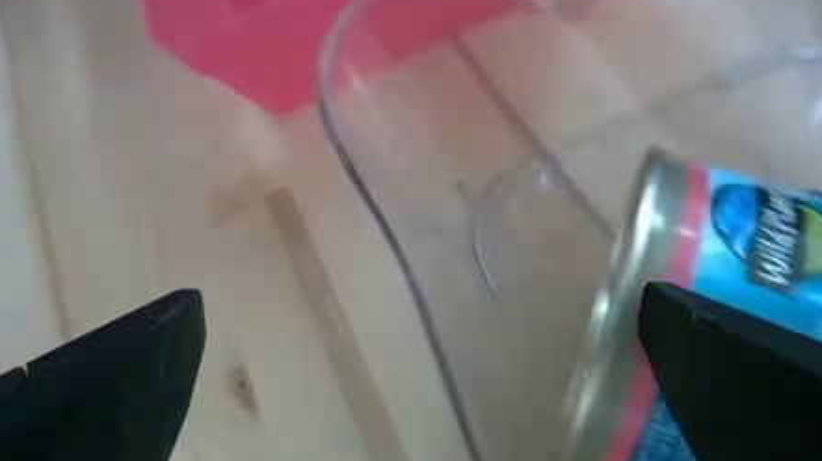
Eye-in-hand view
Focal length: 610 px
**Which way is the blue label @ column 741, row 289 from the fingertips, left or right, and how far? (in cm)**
With respect to the gripper tips, the lateral displacement of the blue label @ column 741, row 289 is 5.8 cm to the right.

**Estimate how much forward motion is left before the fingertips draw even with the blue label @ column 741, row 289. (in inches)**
The gripper's remaining advance to be level with the blue label @ column 741, row 289 is 0.2 in.

